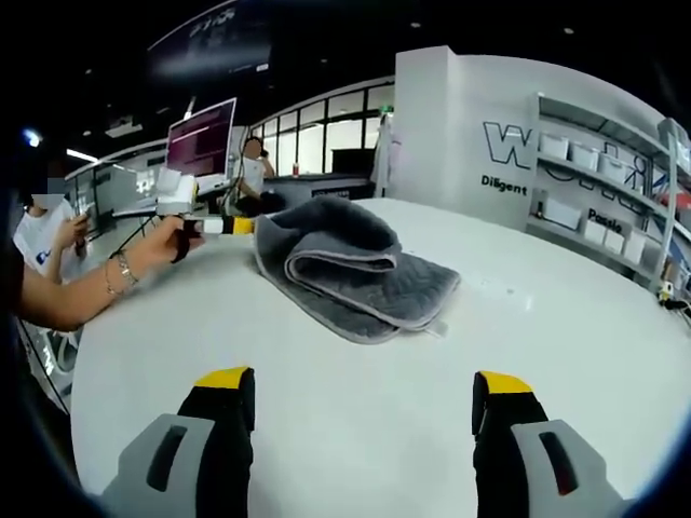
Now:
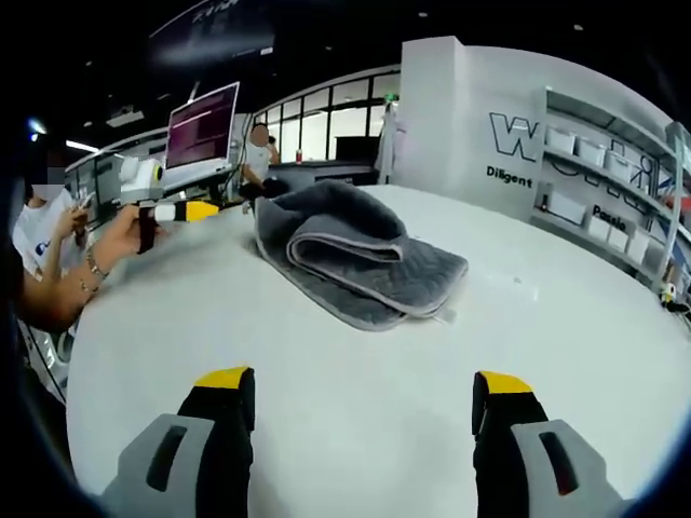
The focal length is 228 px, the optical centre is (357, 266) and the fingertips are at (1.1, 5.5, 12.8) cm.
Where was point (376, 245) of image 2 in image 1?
[370, 256]
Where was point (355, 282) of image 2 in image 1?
[351, 297]
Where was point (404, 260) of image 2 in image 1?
[398, 274]
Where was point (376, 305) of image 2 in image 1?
[370, 320]
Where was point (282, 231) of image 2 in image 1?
[280, 248]
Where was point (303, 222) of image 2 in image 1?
[300, 240]
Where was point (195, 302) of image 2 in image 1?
[198, 317]
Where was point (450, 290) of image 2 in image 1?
[442, 304]
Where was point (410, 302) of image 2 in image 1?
[403, 316]
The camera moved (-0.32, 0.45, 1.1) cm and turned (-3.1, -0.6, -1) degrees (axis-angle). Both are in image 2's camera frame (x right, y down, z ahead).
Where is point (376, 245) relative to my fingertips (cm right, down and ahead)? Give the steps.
In image 1: (370, 256)
Lens distortion: small
With the camera's turn undone = (370, 256) rotated by (3.1, 0.6, 1) degrees = (373, 244)
Shift in x = 373 − 376 = -3 px, too small to triangulate
Depth by eye ≈ 25.7 cm
Right of the camera = (x − centre x) × depth ÷ focal length = (376 − 357) × 25.7 ÷ 228 = 2.1 cm
Down from the camera = (y − centre y) × depth ÷ focal length = (245 − 266) × 25.7 ÷ 228 = -2.4 cm
Offset = (right, down, depth) − fingertips = (2.1, -2.4, 25.7) − (1.1, 5.5, 12.8) = (1.0, -7.9, 12.9) cm
Would the fingertips close on that exact spot? no
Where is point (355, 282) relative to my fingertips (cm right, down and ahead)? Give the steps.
In image 1: (351, 297)
Lens distortion: small
With the camera's turn undone = (351, 297) rotated by (3.1, 0.6, 1) degrees = (353, 284)
Shift in x = 353 − 355 = -2 px, too small to triangulate
Depth by eye ≈ 24.3 cm
Right of the camera = (x − centre x) × depth ÷ focal length = (355 − 357) × 24.3 ÷ 228 = -0.2 cm
Down from the camera = (y − centre y) × depth ÷ focal length = (282 − 266) × 24.3 ÷ 228 = 1.7 cm
Offset = (right, down, depth) − fingertips = (-0.2, 1.7, 24.3) − (1.1, 5.5, 12.8) = (-1.3, -3.8, 11.5) cm
Would the fingertips close on that exact spot? no
